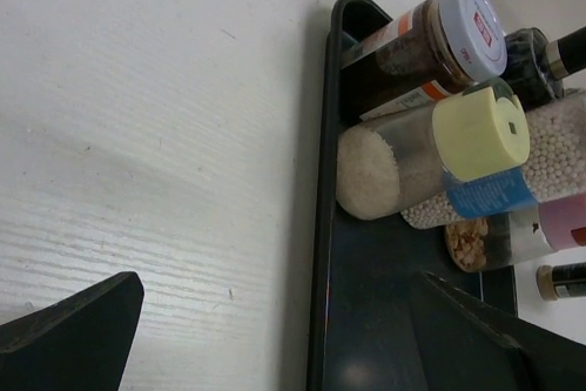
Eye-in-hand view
Measured along the approach axis, the fingertips are short of the blue label @ 500,193 by 12.0 cm.
The gap from the gripper tips to the bottle @ 443,48 is around 19.2 cm.
The lateral move that lines the hand up with the blue label @ 500,193 is 14.0 cm right.
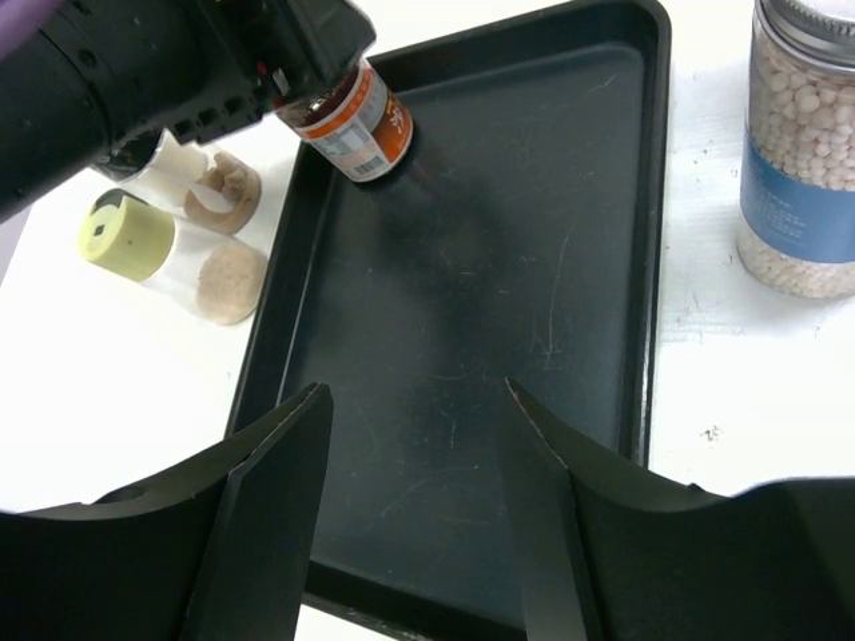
Measured along the approach axis, the fingertips are short of the tray @ 500,259 by 13.6 cm.
The gap from the gripper tips to the blue label @ 806,221 is around 13.7 cm.
The lateral move that lines the hand up with the tray @ 500,259 is 4.5 cm right.
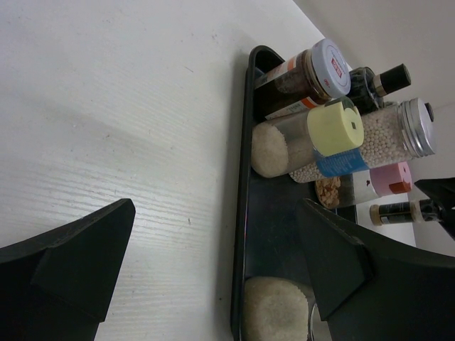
Measured along the approach axis, the fingertips are short of the tray @ 269,248 by 4.5 cm.
The gap from the gripper tips to the glossy black cap @ 395,78 is around 26.6 cm.
The lateral move that lines the hand up with the tray @ 269,248 is 5.5 cm right.
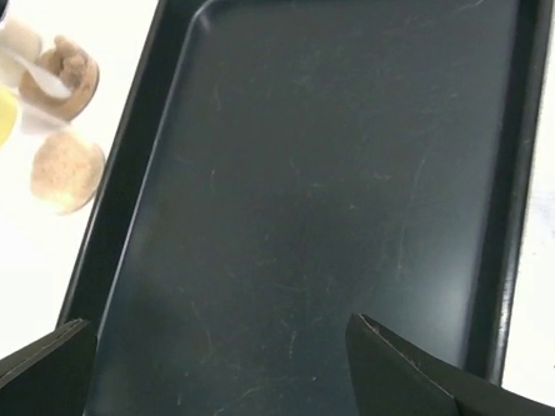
Measured along the approach axis, the fingertips are short of the tray @ 321,155 by 14.9 cm.
The lateral move that lines the hand up with the tray @ 321,155 is 5.6 cm right.
